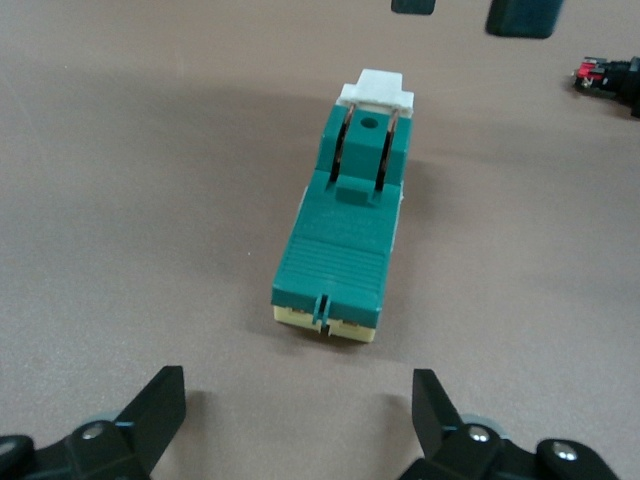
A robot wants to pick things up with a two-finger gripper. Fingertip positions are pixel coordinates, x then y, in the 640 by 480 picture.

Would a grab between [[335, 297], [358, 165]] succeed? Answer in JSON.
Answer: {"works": false, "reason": "too_narrow"}

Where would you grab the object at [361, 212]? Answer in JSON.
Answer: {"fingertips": [[288, 190], [417, 216]]}

